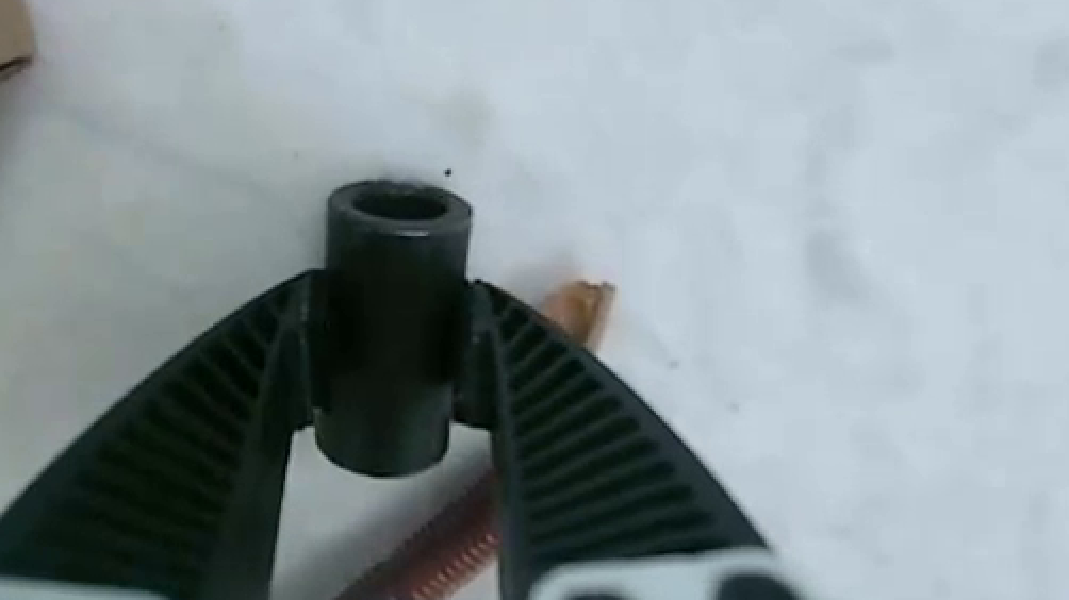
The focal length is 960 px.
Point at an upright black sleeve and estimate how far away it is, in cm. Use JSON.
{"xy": [399, 232], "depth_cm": 12.4}
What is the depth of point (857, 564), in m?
0.168
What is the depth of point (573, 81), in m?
0.146
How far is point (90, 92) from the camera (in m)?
0.147
